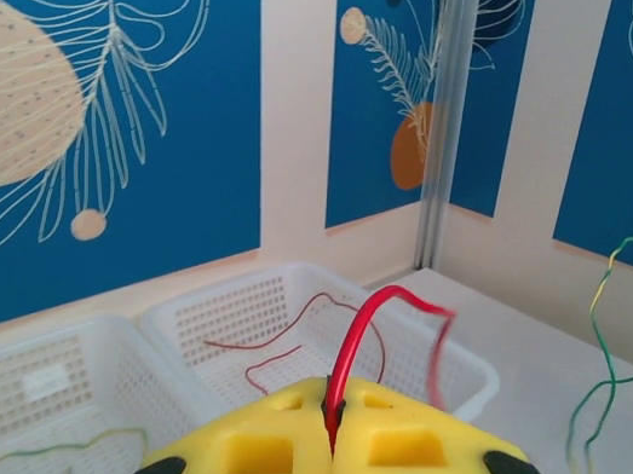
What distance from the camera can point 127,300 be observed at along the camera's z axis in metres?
0.59

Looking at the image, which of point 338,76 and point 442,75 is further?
point 442,75

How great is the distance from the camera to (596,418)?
57.6 centimetres

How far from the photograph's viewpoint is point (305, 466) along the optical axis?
0.06 meters

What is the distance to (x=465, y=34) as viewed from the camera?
79.9cm

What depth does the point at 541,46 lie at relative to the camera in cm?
72.1

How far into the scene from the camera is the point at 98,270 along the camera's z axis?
0.55 meters

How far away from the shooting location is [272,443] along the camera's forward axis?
0.240 feet

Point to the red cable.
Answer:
[354,341]

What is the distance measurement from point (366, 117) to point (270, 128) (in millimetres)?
185

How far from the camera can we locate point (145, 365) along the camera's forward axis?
49.4cm

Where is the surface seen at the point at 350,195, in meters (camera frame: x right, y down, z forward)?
(0.056, -0.070, 0.787)

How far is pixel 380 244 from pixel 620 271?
387 mm

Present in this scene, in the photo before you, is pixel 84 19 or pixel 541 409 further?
pixel 541 409

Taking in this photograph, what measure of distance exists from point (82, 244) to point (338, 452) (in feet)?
1.75

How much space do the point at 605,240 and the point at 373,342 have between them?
0.41 metres

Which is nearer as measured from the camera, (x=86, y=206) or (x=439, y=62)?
(x=86, y=206)

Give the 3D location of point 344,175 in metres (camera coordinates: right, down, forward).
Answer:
(0.045, -0.098, 0.761)
